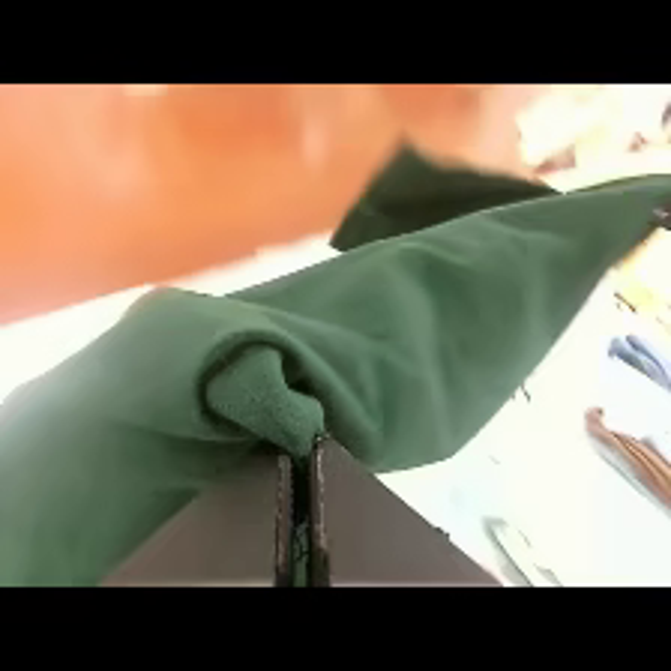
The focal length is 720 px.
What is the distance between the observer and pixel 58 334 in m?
0.782

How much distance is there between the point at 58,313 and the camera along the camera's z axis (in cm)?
79.8
